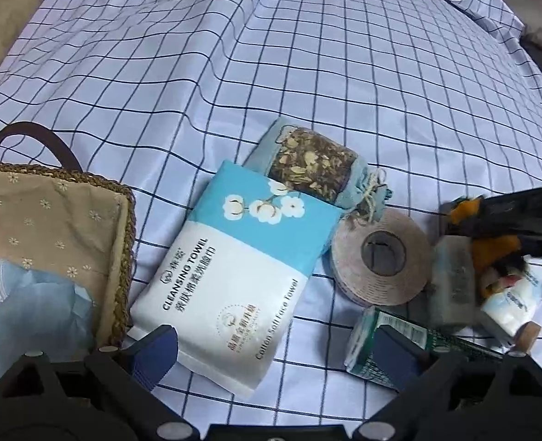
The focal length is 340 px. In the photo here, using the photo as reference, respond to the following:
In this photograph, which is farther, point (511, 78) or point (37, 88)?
point (511, 78)

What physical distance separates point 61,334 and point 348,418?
20.7cm

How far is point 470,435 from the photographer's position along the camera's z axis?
4.8cm

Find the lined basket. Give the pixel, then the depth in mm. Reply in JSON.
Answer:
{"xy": [17, 208], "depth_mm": 204}

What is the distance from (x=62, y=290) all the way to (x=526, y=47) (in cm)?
101.8

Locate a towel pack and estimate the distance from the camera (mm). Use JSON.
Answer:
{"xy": [237, 281], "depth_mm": 219}

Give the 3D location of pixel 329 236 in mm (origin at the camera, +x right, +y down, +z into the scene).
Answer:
(43, 12, 250)

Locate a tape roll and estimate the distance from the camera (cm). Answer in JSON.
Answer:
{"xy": [382, 256], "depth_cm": 28.0}

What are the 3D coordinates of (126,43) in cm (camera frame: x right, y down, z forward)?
(-17.4, -21.7, 35.0)

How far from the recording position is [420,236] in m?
0.284

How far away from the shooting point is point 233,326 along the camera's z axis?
0.207m

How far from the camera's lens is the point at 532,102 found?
0.433 meters

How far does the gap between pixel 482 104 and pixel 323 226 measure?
0.327 meters

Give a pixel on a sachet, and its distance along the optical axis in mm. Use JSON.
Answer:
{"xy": [311, 166], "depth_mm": 285}

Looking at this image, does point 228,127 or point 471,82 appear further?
point 471,82

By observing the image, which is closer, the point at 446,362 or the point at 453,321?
the point at 446,362

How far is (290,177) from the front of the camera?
11.20 inches

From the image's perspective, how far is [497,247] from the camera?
227 millimetres

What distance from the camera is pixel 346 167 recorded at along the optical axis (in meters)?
0.282

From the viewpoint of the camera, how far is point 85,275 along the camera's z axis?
249 millimetres

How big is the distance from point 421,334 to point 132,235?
20.6cm

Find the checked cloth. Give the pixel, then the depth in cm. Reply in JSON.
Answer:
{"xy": [320, 65], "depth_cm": 37.7}
